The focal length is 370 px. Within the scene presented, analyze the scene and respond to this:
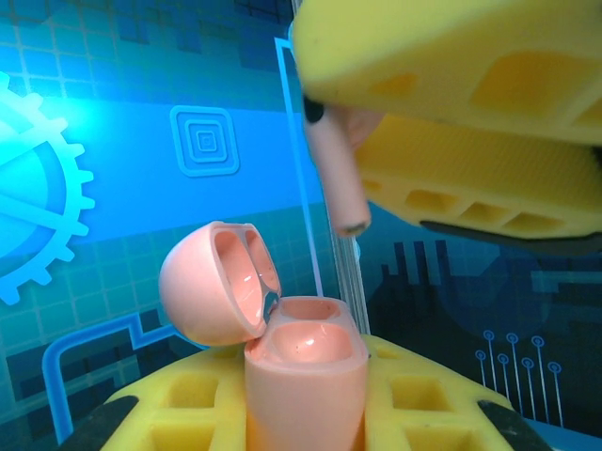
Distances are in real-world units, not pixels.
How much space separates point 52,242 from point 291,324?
0.488 metres

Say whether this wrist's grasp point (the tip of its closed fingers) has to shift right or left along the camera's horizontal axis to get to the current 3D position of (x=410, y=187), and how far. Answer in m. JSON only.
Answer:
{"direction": "right", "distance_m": 0.020}

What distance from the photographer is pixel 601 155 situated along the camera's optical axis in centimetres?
7.1

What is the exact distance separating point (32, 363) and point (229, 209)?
34.0 cm

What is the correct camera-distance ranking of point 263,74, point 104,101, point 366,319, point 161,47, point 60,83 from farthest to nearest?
point 366,319 → point 263,74 → point 161,47 → point 104,101 → point 60,83

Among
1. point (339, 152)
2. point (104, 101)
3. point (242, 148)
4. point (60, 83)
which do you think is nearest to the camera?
point (339, 152)

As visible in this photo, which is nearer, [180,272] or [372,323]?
[180,272]

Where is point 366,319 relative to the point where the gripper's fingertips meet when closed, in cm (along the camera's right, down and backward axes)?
(14.1, 17.3, -70.5)

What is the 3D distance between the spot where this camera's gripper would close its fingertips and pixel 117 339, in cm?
48.4

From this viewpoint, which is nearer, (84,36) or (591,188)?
(591,188)

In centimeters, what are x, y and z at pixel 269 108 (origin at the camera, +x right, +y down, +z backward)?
(-6.1, -22.6, -71.1)

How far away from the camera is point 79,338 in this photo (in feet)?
1.509

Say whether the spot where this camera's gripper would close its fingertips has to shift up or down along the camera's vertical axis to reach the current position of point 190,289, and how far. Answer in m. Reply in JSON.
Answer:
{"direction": "up", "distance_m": 0.023}

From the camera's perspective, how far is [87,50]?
1.620 feet

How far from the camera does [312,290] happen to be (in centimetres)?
74.8

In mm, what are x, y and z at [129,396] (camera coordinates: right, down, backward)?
(-30, 30, -64)

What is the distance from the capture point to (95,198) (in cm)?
48.7

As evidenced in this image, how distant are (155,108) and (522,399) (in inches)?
29.70

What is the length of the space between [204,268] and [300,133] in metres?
0.728

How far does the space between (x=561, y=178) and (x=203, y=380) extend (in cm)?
7.9

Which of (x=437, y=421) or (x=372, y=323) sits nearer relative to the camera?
(x=437, y=421)

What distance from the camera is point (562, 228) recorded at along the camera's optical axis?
0.075m

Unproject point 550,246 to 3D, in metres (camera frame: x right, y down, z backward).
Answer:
(0.059, 0.005, -0.085)

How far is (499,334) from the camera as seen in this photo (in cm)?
61.2

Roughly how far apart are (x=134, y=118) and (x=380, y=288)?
55.4 cm

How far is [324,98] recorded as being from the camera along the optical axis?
0.051 meters

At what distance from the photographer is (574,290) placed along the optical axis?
528 millimetres
